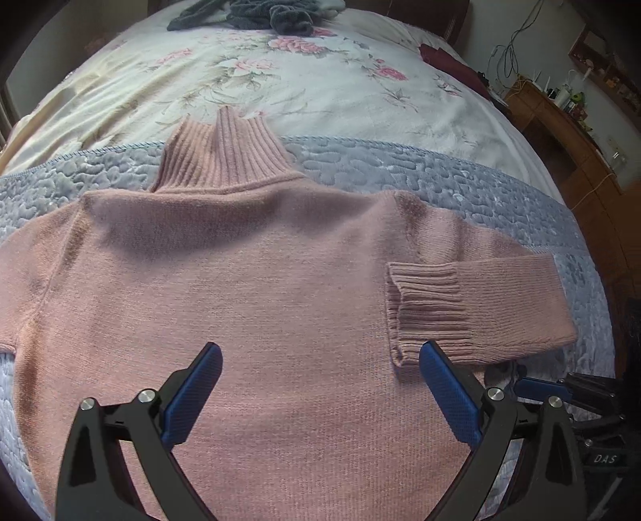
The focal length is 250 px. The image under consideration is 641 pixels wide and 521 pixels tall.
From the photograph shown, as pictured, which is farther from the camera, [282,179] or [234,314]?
[282,179]

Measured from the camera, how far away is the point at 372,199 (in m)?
0.24

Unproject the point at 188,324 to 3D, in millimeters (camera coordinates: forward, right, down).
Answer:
(160, -97, 38)

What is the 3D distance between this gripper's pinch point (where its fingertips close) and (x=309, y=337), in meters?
0.05

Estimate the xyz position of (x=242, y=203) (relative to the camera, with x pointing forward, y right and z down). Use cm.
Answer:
(20.0, -6.7, -6.0)

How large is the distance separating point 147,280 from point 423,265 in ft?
0.77

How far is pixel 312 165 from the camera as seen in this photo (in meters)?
0.26

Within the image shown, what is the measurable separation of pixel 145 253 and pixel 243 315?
0.355 feet

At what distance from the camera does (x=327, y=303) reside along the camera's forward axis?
189mm

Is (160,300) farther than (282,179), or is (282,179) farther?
(282,179)

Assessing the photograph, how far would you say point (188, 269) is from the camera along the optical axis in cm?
17.9

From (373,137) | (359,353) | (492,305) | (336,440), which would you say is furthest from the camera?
(373,137)

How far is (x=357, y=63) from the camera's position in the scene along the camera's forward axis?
42.2 cm

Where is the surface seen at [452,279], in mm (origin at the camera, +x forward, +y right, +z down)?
(201, 121, 6)

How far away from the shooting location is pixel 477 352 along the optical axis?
0.17 meters

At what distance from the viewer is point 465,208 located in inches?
10.51

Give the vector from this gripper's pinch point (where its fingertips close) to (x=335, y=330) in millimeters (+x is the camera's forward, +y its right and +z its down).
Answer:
(50, 11, 8)

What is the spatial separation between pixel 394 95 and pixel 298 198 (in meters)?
0.37

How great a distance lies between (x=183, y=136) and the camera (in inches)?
8.00

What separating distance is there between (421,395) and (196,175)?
279mm

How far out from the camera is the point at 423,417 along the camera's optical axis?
0.15m

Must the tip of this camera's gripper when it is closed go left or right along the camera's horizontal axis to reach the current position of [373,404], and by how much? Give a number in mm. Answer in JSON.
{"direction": "right", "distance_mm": 39}

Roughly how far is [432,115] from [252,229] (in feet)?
1.38

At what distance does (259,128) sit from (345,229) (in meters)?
0.17

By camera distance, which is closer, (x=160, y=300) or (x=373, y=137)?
(x=160, y=300)

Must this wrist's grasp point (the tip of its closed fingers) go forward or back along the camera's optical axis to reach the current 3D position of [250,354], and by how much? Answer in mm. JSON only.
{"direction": "forward", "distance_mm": 31}

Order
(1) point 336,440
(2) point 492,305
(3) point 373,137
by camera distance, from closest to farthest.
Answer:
(1) point 336,440 < (2) point 492,305 < (3) point 373,137
